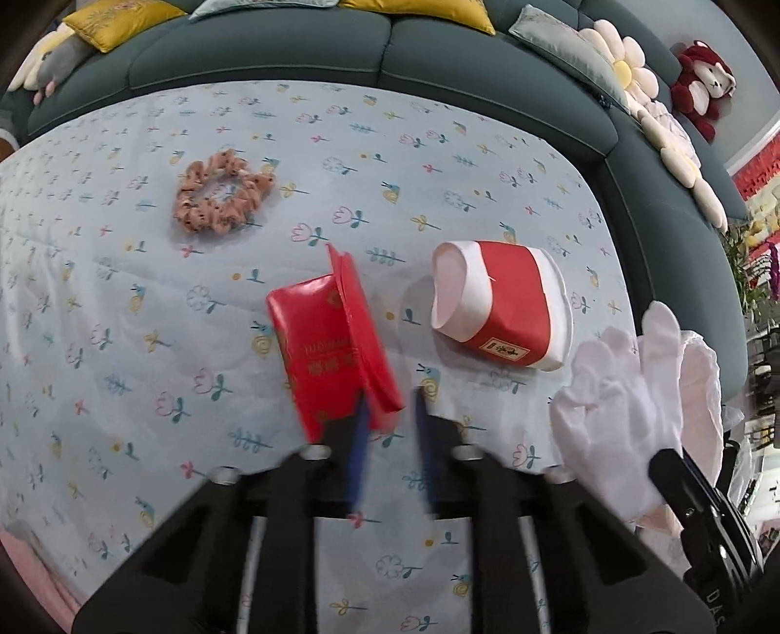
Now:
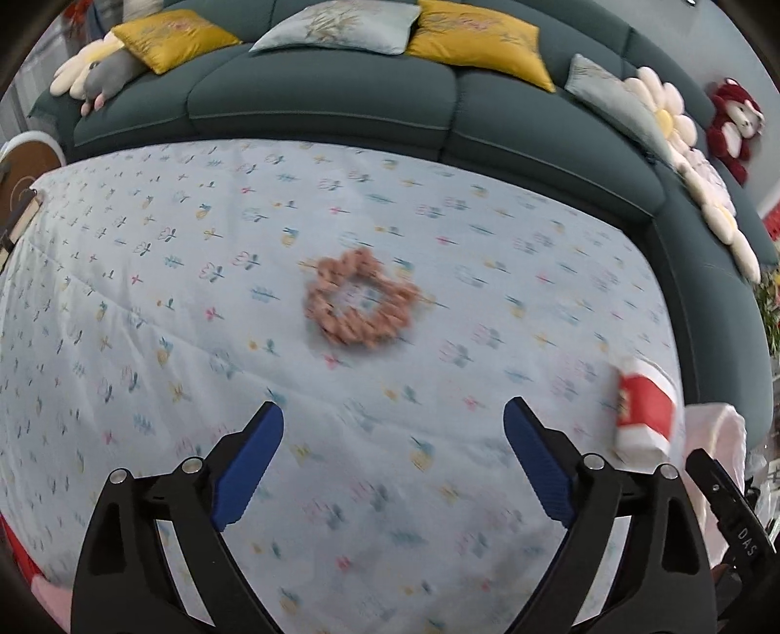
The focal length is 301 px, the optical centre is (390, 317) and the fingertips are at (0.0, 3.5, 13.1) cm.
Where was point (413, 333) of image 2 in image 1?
[266, 217]
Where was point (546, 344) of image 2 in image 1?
[425, 227]
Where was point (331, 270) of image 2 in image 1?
[197, 172]
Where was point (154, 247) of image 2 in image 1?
[74, 191]
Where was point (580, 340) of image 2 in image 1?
[475, 226]
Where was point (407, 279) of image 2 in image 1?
[269, 172]
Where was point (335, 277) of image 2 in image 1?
[200, 177]
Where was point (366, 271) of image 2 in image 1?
[230, 169]
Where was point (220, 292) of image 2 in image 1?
[113, 212]
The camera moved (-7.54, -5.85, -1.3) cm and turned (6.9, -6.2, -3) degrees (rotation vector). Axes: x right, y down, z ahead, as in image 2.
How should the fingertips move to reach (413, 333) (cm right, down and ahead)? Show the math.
Match in image 1: (266, 217)
Lens distortion: too large to triangulate
Estimated depth ≈ 21.0 cm
Right of the camera = (x - centre x) · depth / focal length = (413 - 390) · 21.0 / 301 = 1.6 cm
Down from the camera = (y - centre y) · depth / focal length = (333 - 317) · 21.0 / 301 = 1.1 cm
From the fingertips = (right, down, depth) - fingertips = (1.6, 1.1, 21.0) - (0.0, 3.5, 13.1) = (1.6, -2.4, 7.9) cm
Between the fingers? no
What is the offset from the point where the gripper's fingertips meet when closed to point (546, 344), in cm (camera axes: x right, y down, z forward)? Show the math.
Match in image 1: (425, 227)
Lens distortion: too large to triangulate
Estimated depth ≈ 22.0 cm
Right of the camera ≈ 12.6 cm
Down from the camera ≈ 2.2 cm
From the fingertips = (right, down, depth) - fingertips = (12.6, 2.2, 22.0) - (0.0, 3.5, 13.1) = (12.6, -1.3, 8.9) cm
Between the fingers? no
